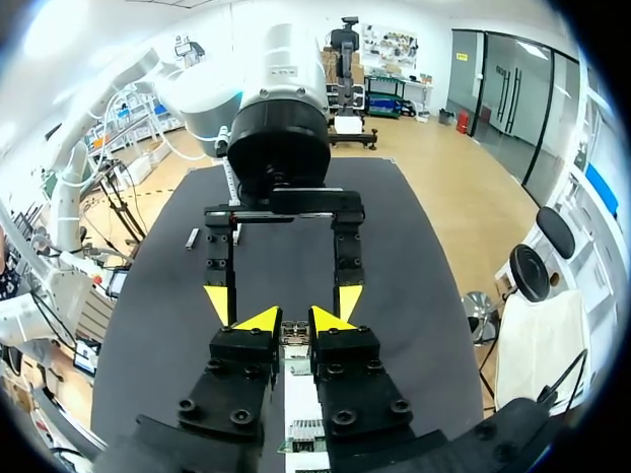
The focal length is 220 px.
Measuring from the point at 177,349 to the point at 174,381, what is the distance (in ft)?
0.180

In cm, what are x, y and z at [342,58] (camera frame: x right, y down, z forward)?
(28.6, -168.1, 149.7)

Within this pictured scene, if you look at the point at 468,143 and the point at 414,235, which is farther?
the point at 468,143

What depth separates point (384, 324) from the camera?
292mm

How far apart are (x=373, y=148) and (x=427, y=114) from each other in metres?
1.937

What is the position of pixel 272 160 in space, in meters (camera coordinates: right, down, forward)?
(-0.027, -0.048, 0.129)

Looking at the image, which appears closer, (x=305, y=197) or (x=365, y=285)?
(x=305, y=197)

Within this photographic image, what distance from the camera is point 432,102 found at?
121.84 inches

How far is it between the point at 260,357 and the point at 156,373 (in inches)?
12.59

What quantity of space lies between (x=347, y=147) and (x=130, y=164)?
310.0cm

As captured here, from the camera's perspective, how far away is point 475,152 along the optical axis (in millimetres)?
2353

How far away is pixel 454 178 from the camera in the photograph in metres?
1.861

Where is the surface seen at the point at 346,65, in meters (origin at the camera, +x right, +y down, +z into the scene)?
(0.325, -1.628, 1.550)

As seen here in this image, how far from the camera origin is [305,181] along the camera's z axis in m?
0.158

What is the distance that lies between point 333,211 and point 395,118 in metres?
3.724

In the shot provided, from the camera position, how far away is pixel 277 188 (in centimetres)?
16.5

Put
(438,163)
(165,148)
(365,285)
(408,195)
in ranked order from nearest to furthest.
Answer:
(365,285), (408,195), (438,163), (165,148)

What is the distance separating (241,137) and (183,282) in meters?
0.336

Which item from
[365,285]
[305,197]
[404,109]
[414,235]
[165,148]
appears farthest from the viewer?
[404,109]

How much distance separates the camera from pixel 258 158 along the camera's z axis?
0.126m

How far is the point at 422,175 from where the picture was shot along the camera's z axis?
1.864 m

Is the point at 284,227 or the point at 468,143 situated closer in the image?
the point at 284,227

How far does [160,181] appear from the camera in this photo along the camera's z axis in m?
2.046
